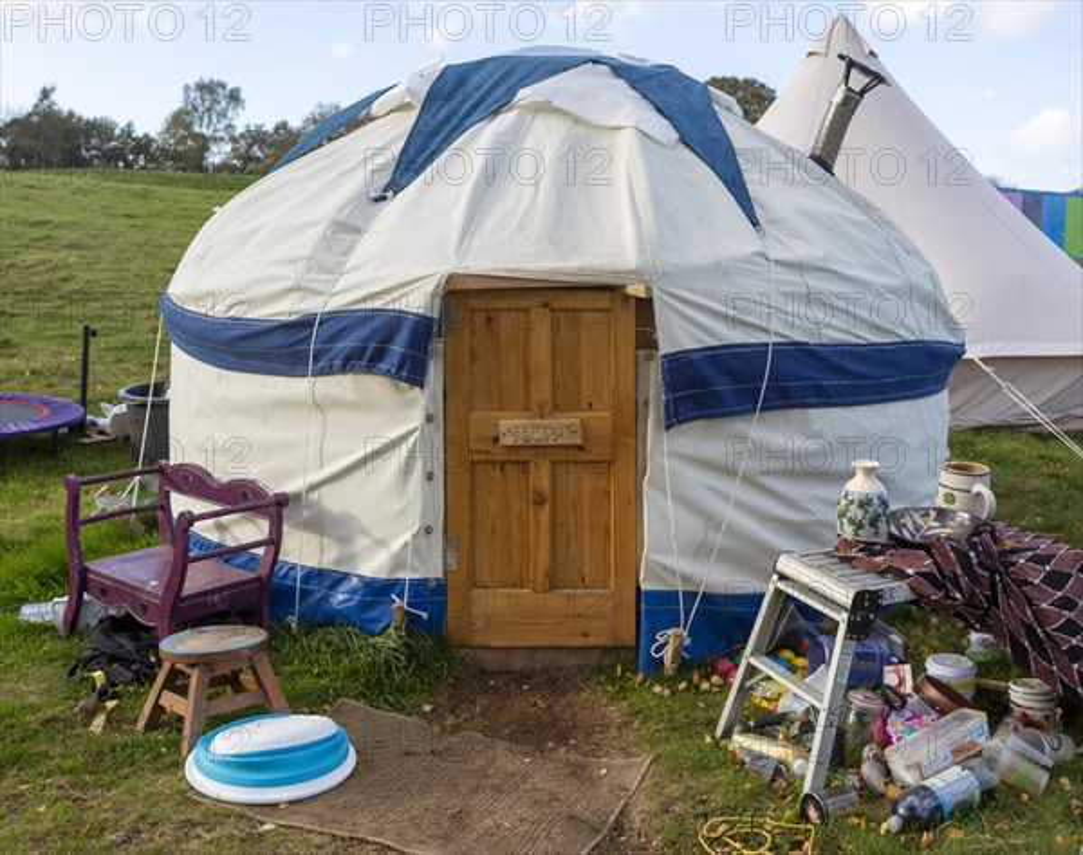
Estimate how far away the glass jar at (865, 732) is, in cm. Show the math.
Edges: (861, 687), (852, 766)
Actual size ≈ 30.7 cm
Apparent size = √((861 - 852)² + (766 - 687)²) = 80 px
Focal length ≈ 1140 px
Distance = focal length · actual size / apparent size = 1140 · 30.7 / 80 = 437.5 cm
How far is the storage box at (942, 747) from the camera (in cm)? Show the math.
Edges: (889, 771), (987, 720)
Actual size ≈ 40.2 cm
Apparent size = √((987 - 889)² + (771 - 720)²) = 110 px
Distance = focal length · actual size / apparent size = 1140 · 40.2 / 110 = 416.6 cm
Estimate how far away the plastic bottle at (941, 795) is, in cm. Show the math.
Edges: (886, 826), (995, 772)
Actual size ≈ 42.2 cm
Apparent size = √((995 - 886)² + (826 - 772)²) = 122 px
Distance = focal length · actual size / apparent size = 1140 · 42.2 / 122 = 394.3 cm
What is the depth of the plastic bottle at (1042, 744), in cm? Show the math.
Edges: (1021, 727), (1071, 761)
Actual size ≈ 23.1 cm
Apparent size = √((1071 - 1021)² + (761 - 727)²) = 60 px
Distance = focal length · actual size / apparent size = 1140 · 23.1 / 60 = 438.9 cm
